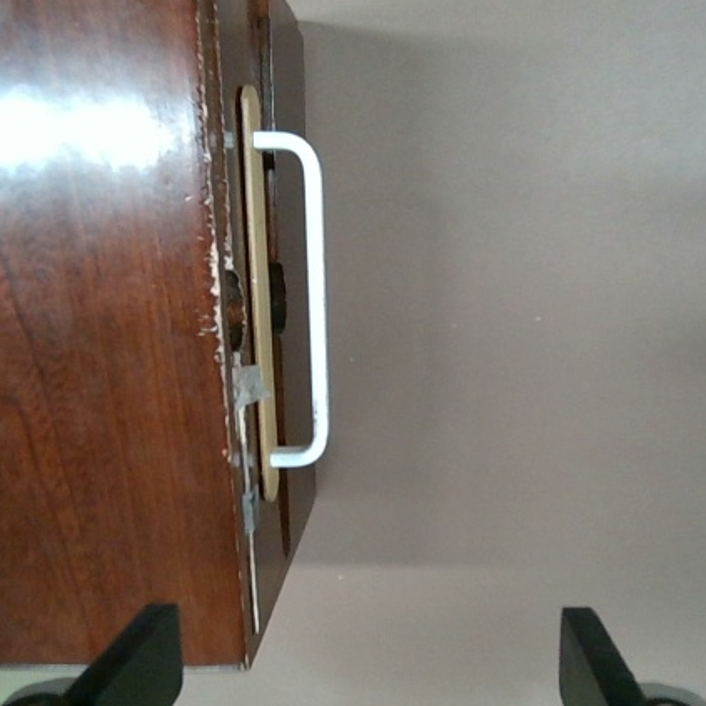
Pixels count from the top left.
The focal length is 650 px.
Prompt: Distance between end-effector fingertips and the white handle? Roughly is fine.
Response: 234mm

